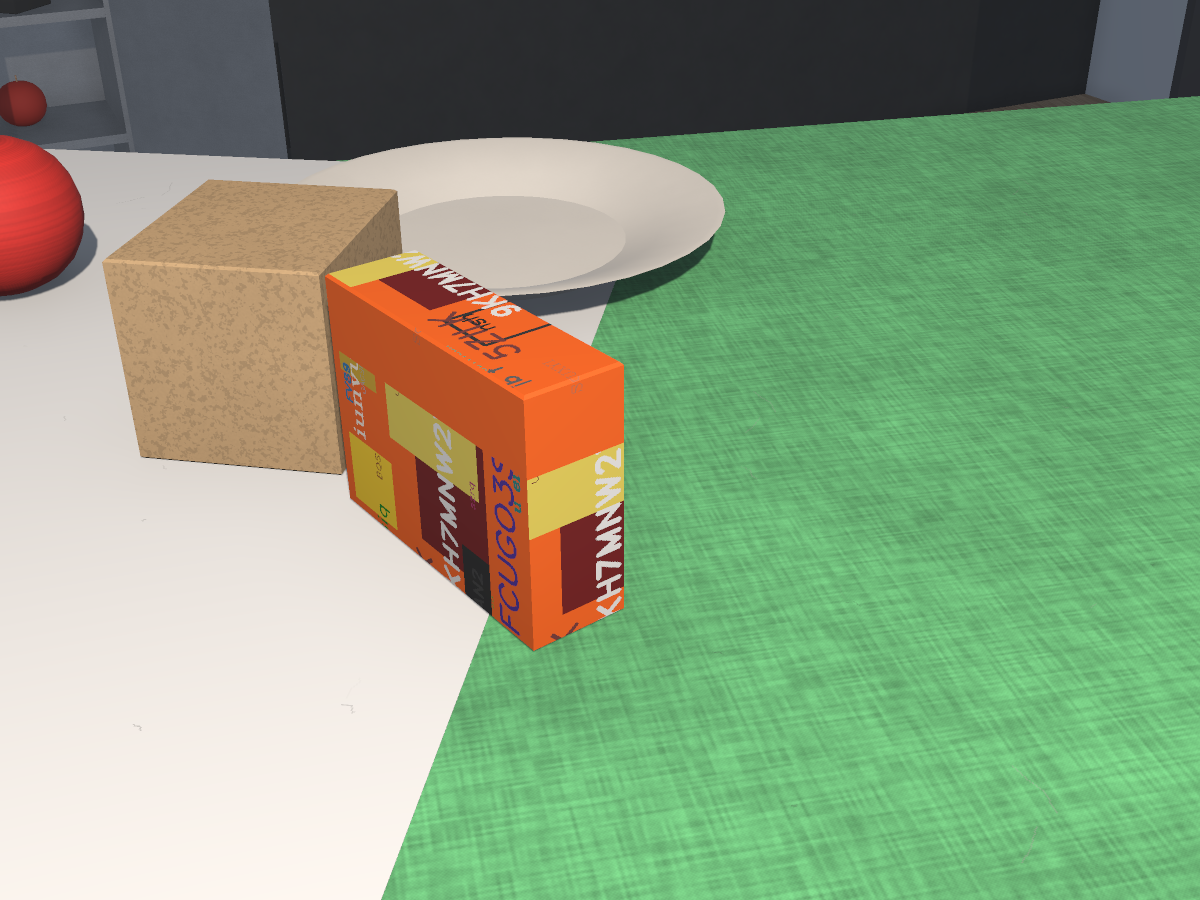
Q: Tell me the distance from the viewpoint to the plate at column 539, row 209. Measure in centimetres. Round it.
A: about 61cm
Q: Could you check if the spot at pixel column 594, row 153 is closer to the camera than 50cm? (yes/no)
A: no
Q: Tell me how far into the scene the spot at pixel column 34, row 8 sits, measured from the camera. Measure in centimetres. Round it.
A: about 208cm
